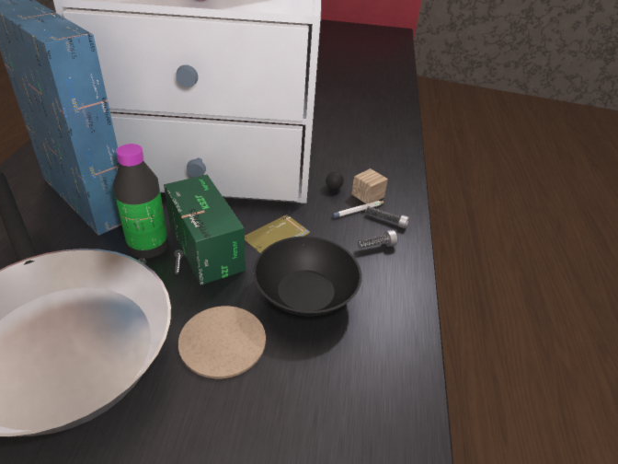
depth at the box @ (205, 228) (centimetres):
58.7
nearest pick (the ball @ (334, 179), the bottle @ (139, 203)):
bottle
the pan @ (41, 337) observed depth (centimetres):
53.4
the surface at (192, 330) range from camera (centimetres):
55.5
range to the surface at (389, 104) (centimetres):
106.9
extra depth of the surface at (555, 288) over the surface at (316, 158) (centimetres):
70.1
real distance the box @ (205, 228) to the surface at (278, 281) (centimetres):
11.6
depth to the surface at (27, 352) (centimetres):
51.8
